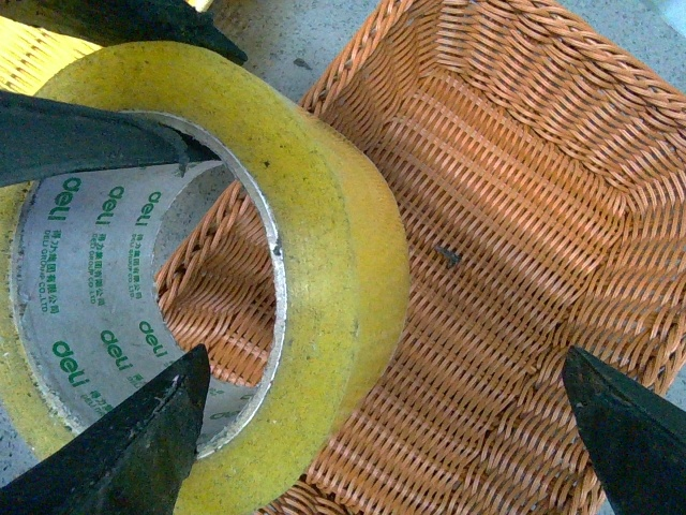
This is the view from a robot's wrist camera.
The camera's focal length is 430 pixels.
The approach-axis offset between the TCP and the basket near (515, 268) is 15.7 centimeters.
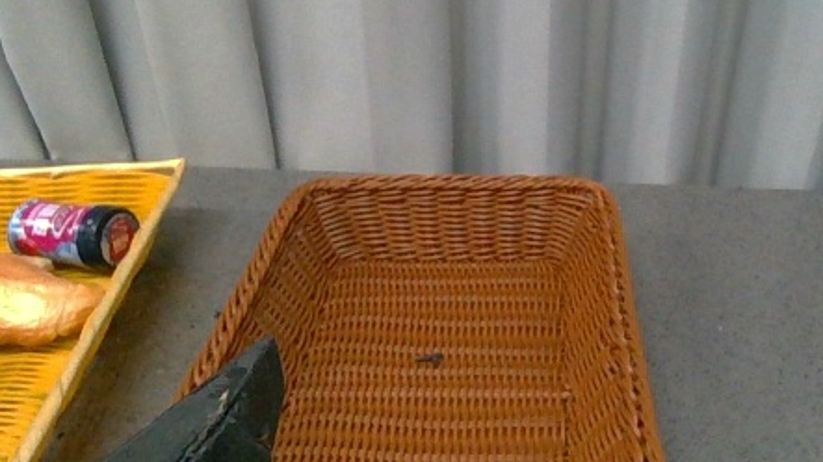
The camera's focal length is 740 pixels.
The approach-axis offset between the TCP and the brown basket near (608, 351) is 24.7 centimeters.
